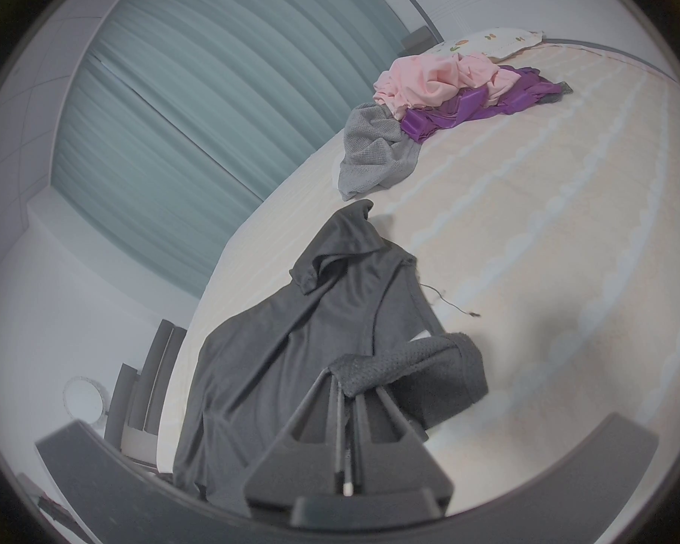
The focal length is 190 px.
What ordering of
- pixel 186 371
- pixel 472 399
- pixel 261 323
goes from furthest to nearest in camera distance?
pixel 186 371 → pixel 261 323 → pixel 472 399

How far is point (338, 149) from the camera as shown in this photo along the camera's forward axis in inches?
25.59

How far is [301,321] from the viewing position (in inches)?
9.13

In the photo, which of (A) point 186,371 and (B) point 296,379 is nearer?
(B) point 296,379

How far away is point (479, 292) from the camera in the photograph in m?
0.13

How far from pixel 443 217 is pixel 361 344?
150 millimetres

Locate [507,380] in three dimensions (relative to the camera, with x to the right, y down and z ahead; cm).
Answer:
(10.2, 6.7, 8.5)

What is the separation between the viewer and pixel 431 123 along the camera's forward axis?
10.73 inches

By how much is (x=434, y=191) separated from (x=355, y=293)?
0.16m

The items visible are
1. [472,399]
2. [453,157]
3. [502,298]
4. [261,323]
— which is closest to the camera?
[472,399]

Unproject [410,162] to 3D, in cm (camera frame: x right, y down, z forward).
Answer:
(10.9, -16.8, 26.4)

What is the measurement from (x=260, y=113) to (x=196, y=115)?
49.4 cm

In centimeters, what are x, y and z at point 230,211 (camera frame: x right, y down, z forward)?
(-93.7, -51.7, 148.7)

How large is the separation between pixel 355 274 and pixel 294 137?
1409 millimetres

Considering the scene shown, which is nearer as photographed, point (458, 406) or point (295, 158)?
point (458, 406)

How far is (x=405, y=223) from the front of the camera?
215 mm

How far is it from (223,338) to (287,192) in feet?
2.16

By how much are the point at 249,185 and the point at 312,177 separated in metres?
1.02

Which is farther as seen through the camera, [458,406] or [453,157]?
[453,157]

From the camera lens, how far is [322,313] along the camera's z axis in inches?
8.72

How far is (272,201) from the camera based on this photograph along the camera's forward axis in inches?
35.95

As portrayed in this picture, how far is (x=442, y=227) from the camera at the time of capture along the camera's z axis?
177 millimetres

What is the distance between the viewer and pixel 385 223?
0.779 ft
